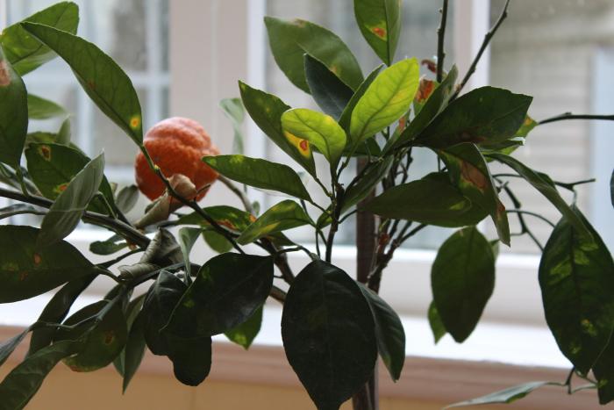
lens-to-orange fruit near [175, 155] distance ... 766 mm
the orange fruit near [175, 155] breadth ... 57 mm
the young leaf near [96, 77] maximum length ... 93 mm
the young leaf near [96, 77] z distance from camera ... 643 mm
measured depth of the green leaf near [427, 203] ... 663 mm
